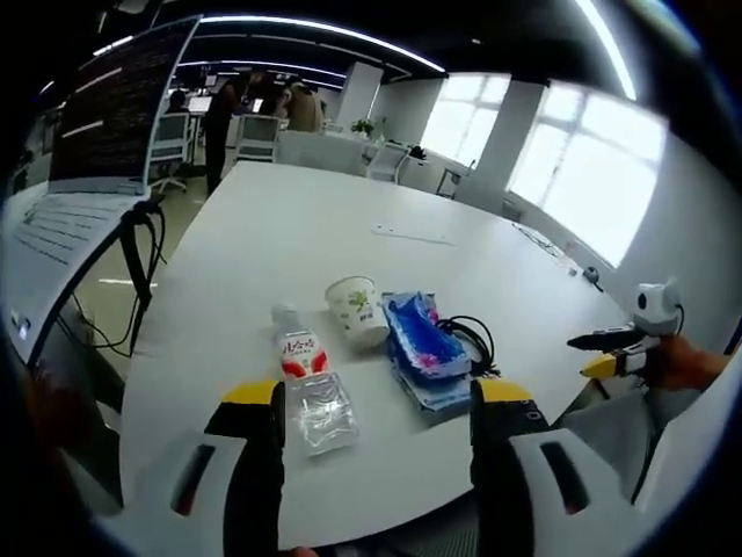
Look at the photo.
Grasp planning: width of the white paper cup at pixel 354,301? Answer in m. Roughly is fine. 0.06 m.
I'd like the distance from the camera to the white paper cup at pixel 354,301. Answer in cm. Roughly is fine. 31 cm.
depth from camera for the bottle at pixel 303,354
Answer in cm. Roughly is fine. 22 cm.
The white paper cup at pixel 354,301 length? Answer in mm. 94 mm.
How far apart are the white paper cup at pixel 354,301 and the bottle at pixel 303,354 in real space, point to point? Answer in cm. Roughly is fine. 11 cm.
